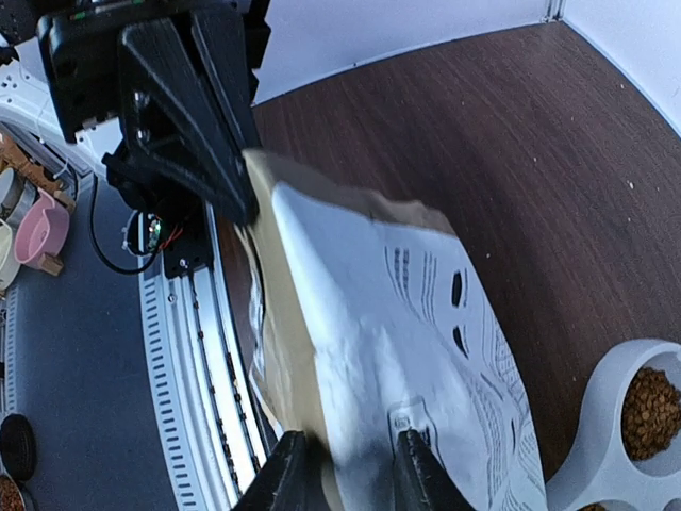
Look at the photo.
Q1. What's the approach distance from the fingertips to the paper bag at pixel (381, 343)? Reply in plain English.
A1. The fingertips would draw level with the paper bag at pixel (381, 343) after a forward move of 18mm.

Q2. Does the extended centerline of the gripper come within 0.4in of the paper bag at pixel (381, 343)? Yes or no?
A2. no

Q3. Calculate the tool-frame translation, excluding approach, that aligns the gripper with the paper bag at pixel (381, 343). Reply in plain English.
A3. The in-plane displacement from the gripper axis to the paper bag at pixel (381, 343) amounts to 8mm to the right and 24mm up.

